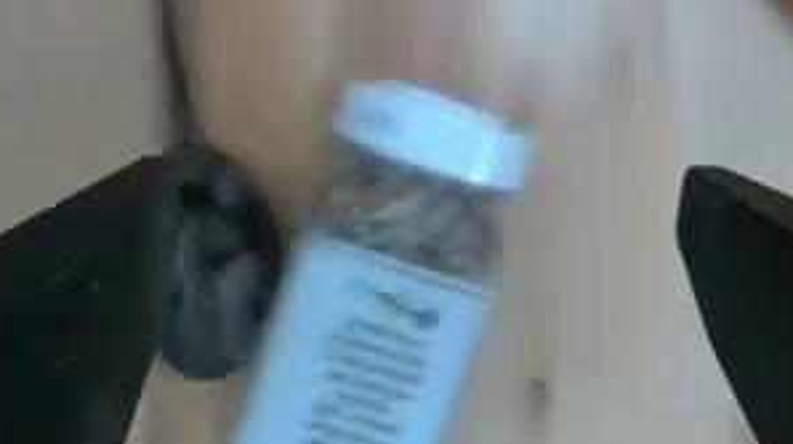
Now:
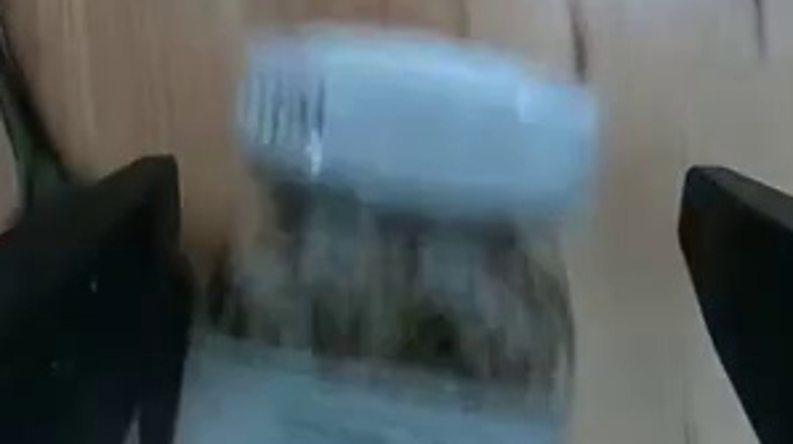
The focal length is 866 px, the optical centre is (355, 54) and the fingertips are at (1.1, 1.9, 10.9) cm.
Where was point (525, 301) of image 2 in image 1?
[479, 233]
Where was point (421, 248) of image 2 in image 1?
[432, 201]
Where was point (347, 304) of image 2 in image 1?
[388, 226]
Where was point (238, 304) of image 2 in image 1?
[330, 217]
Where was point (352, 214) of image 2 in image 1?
[400, 180]
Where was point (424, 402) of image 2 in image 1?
[422, 282]
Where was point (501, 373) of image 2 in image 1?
[462, 270]
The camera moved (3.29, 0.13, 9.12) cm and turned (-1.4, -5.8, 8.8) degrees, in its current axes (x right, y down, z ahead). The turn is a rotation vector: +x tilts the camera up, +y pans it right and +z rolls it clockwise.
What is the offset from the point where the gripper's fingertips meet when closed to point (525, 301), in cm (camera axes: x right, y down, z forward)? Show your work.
Match in image 1: (479, 233)
Lens distortion: small
Without the rotation = (479, 233) rotated by (1.4, 5.8, -8.8) degrees = (594, 187)
Parallax in y = 187 - 301 = -114 px
Pixels from centre = 187 - 54 = 133 px
Depth = (focal length * move down - pixels from centre * move ahead) / parallax = (866 * 0.13 - 133 * 9.12) / (-114) = (112.58 - 1212.96) / (-114) = -1100.38 / (-114) = 9.7 cm
Right of the camera = (x - centre x) * depth / focal length = (525 - 355) * 9.7 / 866 = 1.9 cm
Down from the camera = (y - centre y) * depth / focal length = (301 - 54) * 9.7 / 866 = 2.8 cm
From the fingertips = (right, down, depth) - fingertips = (1.9, 2.8, 9.7) - (1.1, 1.9, 10.9) = (0.8, 0.9, -1.2) cm
If I closed now, would that point be between the fingertips? yes
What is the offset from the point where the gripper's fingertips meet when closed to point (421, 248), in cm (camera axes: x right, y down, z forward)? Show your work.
Match in image 1: (432, 201)
Lens distortion: small
Without the rotation = (432, 201) rotated by (1.4, 5.8, -8.8) degrees = (541, 161)
Parallax in x = 541 - 421 = 120 px
Pixels from centre = 541 - 355 = 186 px
Depth = (focal length * move right - pixels from centre * move ahead) / parallax = (866 * 3.29 - 186 * 9.12) / 120 = (2849.14 - 1696.32) / 120 = 1152.82 / 120 = 9.6 cm
Right of the camera = (x - centre x) * depth / focal length = (421 - 355) * 9.6 / 866 = 0.7 cm
Down from the camera = (y - centre y) * depth / focal length = (248 - 54) * 9.6 / 866 = 2.2 cm
From the fingertips = (right, down, depth) - fingertips = (0.7, 2.2, 9.6) - (1.1, 1.9, 10.9) = (-0.4, 0.3, -1.3) cm
If I closed now, would that point be between the fingertips? yes
